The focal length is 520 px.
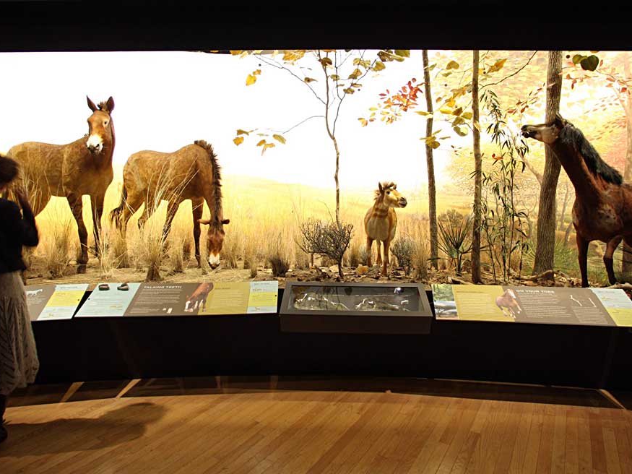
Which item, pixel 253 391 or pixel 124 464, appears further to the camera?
pixel 253 391

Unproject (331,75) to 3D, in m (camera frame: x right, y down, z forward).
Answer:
(0.13, -1.35, 4.35)

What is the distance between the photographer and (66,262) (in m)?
4.24

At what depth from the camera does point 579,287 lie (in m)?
4.05

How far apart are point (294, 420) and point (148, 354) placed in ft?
4.67

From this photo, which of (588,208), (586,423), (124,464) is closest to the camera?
(124,464)

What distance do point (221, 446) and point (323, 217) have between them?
2062 mm

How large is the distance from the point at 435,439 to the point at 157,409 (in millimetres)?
1819

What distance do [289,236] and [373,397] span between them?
1474mm

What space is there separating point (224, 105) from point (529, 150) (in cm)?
254

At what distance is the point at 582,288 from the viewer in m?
3.86

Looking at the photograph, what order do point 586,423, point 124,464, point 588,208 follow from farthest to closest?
point 588,208, point 586,423, point 124,464

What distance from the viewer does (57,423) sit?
3.26 metres

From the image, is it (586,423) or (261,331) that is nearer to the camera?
(586,423)

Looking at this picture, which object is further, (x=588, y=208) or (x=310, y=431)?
(x=588, y=208)

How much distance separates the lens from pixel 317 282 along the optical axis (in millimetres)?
3985

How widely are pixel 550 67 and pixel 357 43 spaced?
1.65 m

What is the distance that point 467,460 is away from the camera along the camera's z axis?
2.77m

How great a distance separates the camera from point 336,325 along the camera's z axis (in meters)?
3.63

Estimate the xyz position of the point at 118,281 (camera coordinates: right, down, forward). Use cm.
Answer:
(-159, 36, 421)

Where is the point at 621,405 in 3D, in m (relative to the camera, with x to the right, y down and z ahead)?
(2.13, 1.17, 3.57)

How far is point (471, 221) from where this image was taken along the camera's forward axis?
4218mm

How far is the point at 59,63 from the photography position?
4.32 meters
